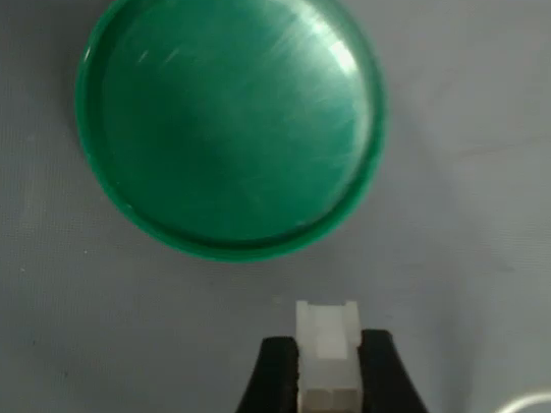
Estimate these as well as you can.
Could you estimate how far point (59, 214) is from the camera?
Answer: 195 millimetres.
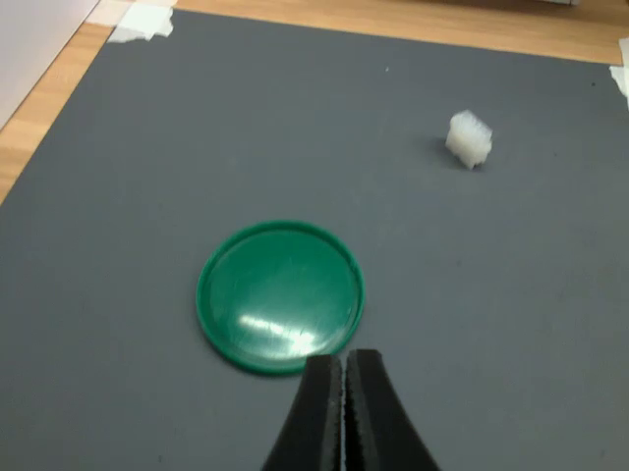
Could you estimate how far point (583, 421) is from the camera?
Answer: 280 millimetres.
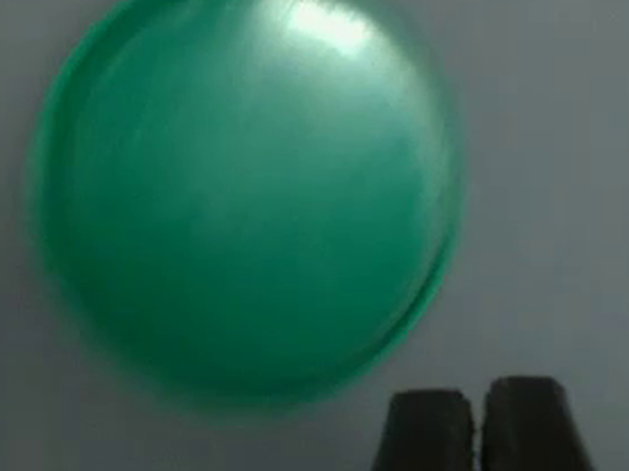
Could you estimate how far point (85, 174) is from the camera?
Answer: 290 millimetres.
